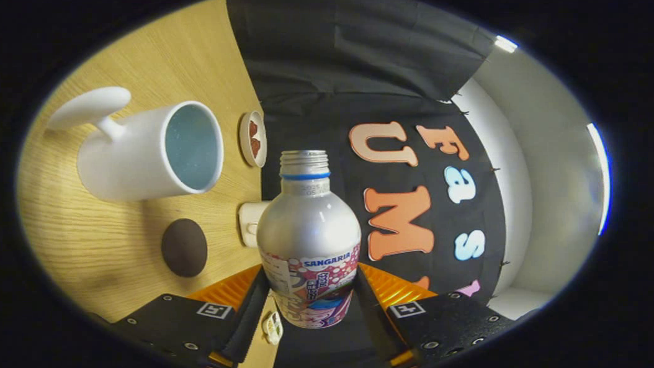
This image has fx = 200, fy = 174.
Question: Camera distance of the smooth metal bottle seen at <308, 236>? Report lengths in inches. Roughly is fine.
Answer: 4in.

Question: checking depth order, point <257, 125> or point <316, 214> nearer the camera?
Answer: Point <316, 214>.

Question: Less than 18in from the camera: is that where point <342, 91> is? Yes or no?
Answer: No.

